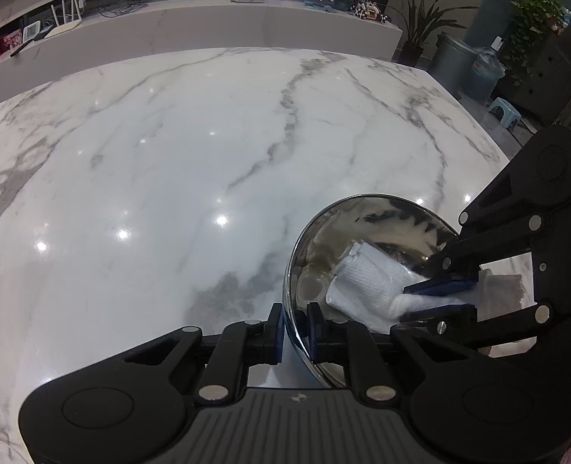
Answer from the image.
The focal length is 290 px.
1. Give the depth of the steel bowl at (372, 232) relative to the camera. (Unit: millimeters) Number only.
188
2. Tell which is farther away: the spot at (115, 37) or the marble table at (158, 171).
spot at (115, 37)
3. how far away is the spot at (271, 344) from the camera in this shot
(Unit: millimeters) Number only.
92
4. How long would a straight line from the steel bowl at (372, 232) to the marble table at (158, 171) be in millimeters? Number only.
191
